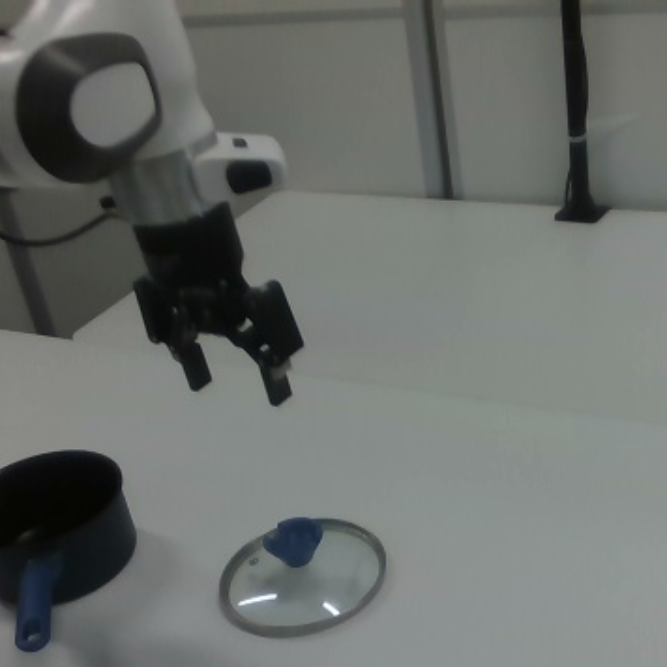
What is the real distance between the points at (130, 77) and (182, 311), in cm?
21.1
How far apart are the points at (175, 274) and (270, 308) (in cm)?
7.5
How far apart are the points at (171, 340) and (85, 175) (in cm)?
22.5
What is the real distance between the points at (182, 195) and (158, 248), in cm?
4.9
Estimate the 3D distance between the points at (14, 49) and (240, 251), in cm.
22.7
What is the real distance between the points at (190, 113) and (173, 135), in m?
0.022
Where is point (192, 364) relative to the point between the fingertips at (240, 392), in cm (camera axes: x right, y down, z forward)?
-4.3, -2.4, 0.9
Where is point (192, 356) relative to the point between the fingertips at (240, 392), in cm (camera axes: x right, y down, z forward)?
-4.2, -3.0, 0.8
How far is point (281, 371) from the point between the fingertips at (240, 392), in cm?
6.1
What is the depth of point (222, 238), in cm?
85.8
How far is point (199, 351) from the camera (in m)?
0.968
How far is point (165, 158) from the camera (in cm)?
80.4
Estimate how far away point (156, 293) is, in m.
0.934
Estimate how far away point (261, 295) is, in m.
0.860
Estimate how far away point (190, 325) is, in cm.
92.2
